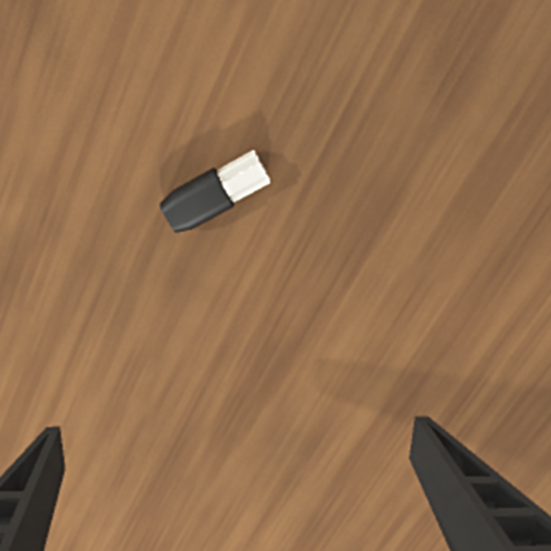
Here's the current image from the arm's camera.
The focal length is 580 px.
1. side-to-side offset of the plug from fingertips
left: 0.6 centimeters
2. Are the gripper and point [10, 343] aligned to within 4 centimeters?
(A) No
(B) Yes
(A) No
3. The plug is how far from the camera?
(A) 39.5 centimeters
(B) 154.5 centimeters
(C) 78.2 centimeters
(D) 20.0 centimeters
(D) 20.0 centimeters
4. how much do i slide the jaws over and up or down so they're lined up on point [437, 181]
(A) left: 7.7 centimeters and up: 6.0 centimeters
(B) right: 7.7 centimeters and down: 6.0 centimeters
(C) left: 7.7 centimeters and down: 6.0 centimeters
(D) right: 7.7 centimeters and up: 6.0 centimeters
(D) right: 7.7 centimeters and up: 6.0 centimeters
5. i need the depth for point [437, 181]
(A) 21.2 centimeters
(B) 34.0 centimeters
(A) 21.2 centimeters
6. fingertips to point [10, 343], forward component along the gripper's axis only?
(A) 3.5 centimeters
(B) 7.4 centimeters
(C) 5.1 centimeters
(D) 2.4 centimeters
(B) 7.4 centimeters
